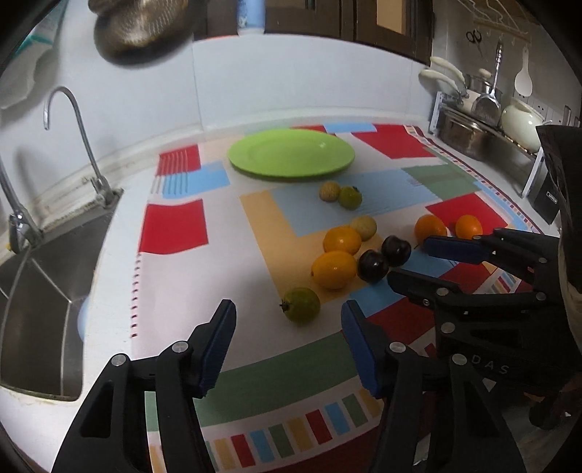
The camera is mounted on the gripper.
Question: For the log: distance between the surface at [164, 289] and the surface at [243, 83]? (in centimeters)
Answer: 41.7

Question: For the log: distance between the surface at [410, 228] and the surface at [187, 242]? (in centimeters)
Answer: 26.2

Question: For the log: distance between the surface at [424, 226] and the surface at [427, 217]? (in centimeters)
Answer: 1.3

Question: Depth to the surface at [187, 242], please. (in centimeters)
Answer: 22.8

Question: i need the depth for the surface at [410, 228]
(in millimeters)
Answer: 244

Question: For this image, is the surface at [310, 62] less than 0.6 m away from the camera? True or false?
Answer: true

